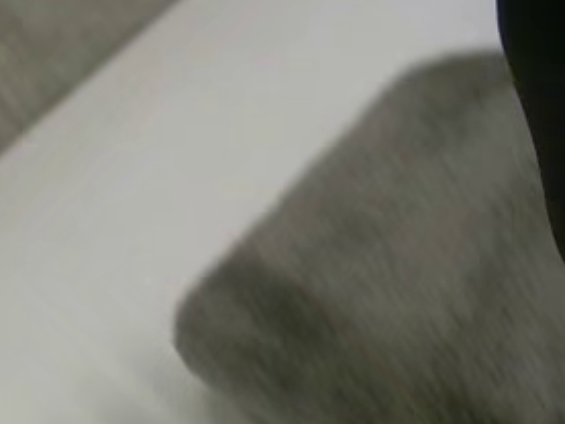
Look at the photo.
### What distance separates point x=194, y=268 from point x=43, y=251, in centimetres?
15.0

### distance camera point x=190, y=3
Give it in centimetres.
75.9

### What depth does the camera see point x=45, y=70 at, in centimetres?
72.4

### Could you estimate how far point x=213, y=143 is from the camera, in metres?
0.491

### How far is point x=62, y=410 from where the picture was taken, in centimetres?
35.3

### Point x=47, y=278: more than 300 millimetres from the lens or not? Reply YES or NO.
YES

